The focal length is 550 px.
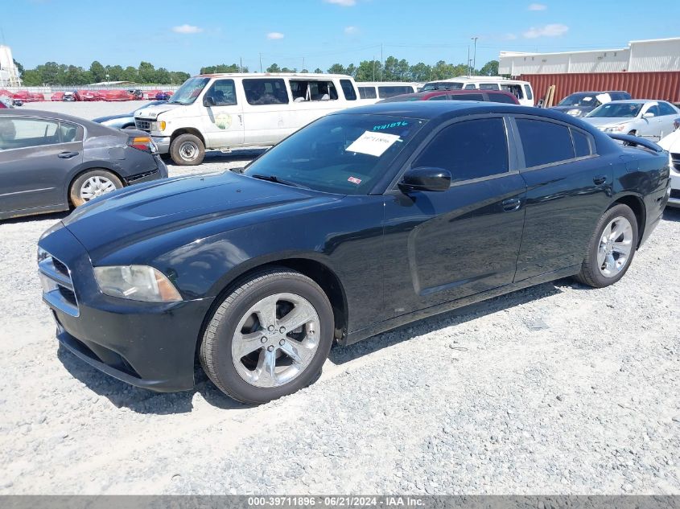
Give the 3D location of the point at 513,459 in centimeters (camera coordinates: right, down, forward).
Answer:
(86, 101, 272)

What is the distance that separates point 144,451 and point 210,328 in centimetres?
69

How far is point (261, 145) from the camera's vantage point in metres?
12.9

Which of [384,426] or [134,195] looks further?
[134,195]

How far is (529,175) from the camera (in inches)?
159

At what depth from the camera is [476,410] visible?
3115 millimetres

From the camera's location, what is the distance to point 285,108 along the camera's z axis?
12867 millimetres

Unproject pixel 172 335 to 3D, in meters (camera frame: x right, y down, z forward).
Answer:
(-0.83, 0.40, 2.73)

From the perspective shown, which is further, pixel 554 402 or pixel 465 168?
pixel 465 168

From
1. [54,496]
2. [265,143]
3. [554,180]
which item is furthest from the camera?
[265,143]

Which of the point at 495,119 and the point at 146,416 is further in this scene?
the point at 495,119

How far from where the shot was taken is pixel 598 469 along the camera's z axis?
105 inches

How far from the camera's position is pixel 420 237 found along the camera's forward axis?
3465mm

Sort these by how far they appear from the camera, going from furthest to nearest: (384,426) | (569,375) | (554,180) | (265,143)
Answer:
1. (265,143)
2. (554,180)
3. (569,375)
4. (384,426)

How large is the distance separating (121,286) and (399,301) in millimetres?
1645

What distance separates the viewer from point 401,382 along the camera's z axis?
3.39m

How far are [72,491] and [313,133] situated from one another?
113 inches

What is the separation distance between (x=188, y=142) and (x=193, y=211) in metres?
9.55

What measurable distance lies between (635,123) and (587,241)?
36.2 ft

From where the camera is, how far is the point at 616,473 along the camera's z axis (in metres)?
2.65

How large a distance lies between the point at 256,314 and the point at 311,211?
2.17ft

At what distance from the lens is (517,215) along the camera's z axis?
12.9ft

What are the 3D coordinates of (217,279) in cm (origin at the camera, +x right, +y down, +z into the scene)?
(-62, 13, 277)
